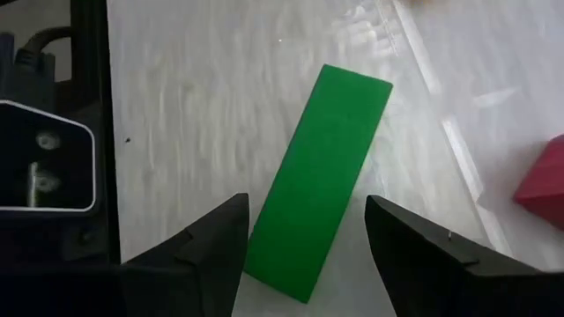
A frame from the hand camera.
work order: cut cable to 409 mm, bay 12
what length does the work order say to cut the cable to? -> 409 mm
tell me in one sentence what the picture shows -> a long green block lies on a greyish surface, with the gripper's two black fingers on either side of it.
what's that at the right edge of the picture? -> a pinkish-red, block-like object, partly cut off
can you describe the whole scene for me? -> a plain green rectangular block lies at a slant on a shiny grey surface, between two dark gripper fingers. part of a reddish object pokes in from the right, and some black hardware fills the left side.
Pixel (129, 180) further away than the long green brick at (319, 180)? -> yes
